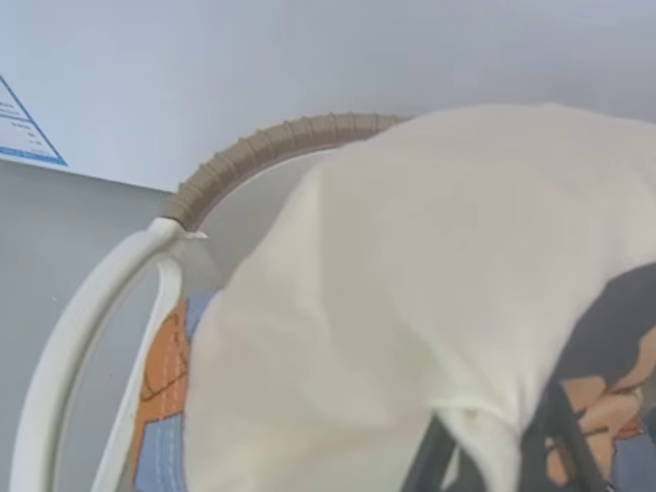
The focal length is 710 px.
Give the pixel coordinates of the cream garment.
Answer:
[407,312]

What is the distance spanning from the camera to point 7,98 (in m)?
0.330

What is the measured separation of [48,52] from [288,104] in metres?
0.086

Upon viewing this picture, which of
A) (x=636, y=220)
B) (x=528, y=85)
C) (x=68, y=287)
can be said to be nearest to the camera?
(x=636, y=220)

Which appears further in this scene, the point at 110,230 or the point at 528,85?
the point at 110,230

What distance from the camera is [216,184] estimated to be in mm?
247

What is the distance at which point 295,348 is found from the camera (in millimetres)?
108

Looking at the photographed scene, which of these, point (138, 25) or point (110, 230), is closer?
point (138, 25)

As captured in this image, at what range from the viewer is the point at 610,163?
108 mm

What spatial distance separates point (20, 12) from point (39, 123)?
73mm

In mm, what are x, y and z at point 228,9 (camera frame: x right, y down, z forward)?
(-30, -75, 244)

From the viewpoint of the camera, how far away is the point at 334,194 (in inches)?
4.30

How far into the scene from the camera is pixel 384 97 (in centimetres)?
26.3

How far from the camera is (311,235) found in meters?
0.108

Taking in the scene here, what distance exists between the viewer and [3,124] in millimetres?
351

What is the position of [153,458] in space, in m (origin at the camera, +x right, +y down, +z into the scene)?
(-0.049, 0.062, 0.226)

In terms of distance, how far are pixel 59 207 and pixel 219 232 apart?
17.0 centimetres

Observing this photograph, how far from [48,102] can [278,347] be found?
25.0 cm
